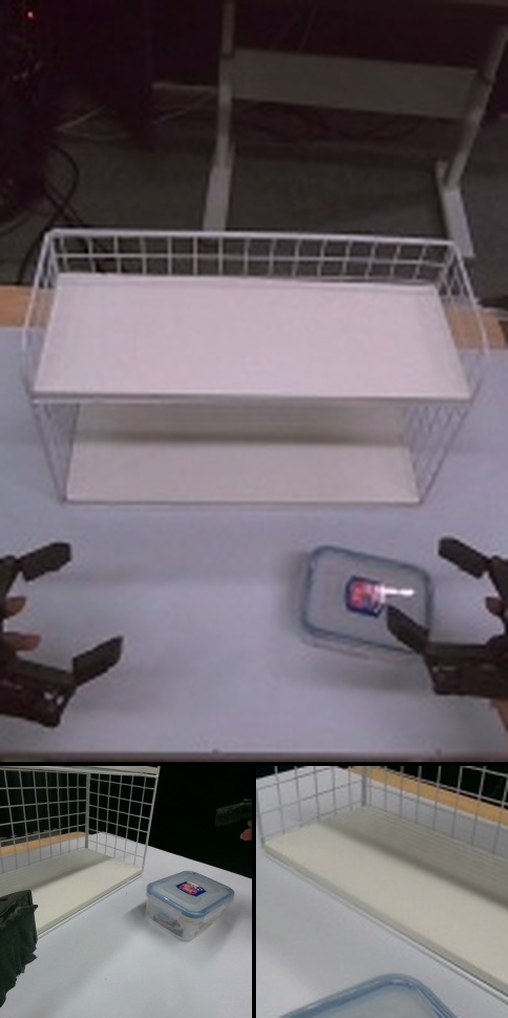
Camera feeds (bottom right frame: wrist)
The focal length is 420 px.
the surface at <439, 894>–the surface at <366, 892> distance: 64 mm
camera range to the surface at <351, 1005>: 209 mm
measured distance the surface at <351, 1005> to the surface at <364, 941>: 124 mm
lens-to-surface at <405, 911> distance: 347 mm
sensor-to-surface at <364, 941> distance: 333 mm
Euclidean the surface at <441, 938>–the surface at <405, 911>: 44 mm
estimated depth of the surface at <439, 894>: 369 mm
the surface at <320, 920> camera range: 354 mm
